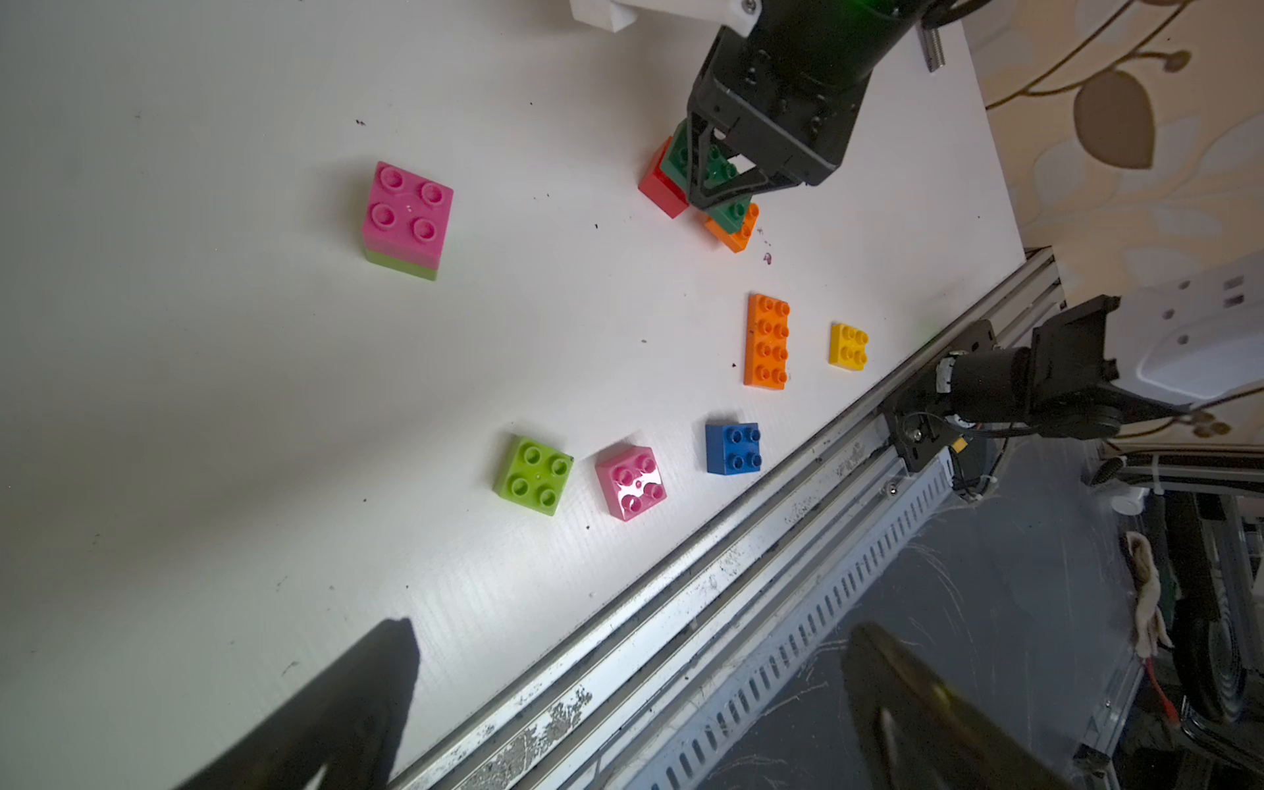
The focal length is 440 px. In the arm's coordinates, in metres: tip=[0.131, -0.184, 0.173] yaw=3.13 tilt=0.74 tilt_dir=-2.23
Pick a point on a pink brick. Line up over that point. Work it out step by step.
Pink brick: pixel (410, 204)
Going straight down, the gripper lands at: (483, 525)
Offset right in the image ≈ -0.043 m
Offset up in the image ≈ 0.140 m
Image right, in the arm's axes = (cos(yaw), sin(yaw)) = (cos(3.13), sin(3.13)) = (-1.000, 0.012)
Image up, in the arm's axes = (-sin(yaw), cos(yaw)) = (-0.012, -1.000)
Move = offset right × image right + offset up × image up = -0.043 × (-1.000, 0.012) + 0.140 × (-0.012, -1.000) = (0.041, -0.141) m
Goal = tip + move = (0.131, -0.184) + (0.041, -0.141) = (0.172, -0.325) m
Length of the move = √(0.041² + (-0.141)²) = 0.147 m
Lined up before the move (within 0.02 m)? 0.147 ≥ 0.02, so no
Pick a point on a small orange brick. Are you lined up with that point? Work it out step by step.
Small orange brick: pixel (770, 311)
Going straight down, the gripper lands at: (483, 525)
Offset right in the image ≈ 0.197 m
Offset up in the image ≈ 0.129 m
Image right, in the arm's axes = (cos(yaw), sin(yaw)) = (cos(3.13), sin(3.13)) = (-1.000, 0.012)
Image up, in the arm's axes = (-sin(yaw), cos(yaw)) = (-0.012, -1.000)
Move = offset right × image right + offset up × image up = 0.197 × (-1.000, 0.012) + 0.129 × (-0.012, -1.000) = (-0.199, -0.127) m
Goal = tip + move = (0.131, -0.184) + (-0.199, -0.127) = (-0.068, -0.311) m
Length of the move = √((-0.199)² + (-0.127)²) = 0.236 m
Lined up (within 0.02 m)? 0.236 ≥ 0.02, so no
